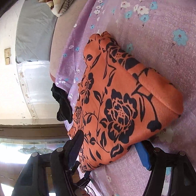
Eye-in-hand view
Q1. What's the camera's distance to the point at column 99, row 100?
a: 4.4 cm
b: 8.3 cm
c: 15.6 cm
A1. c

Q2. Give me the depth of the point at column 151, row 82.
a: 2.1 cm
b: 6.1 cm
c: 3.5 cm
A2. b

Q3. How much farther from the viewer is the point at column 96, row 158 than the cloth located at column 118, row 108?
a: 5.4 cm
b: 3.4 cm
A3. a

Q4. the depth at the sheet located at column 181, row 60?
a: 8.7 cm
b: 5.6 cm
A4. b

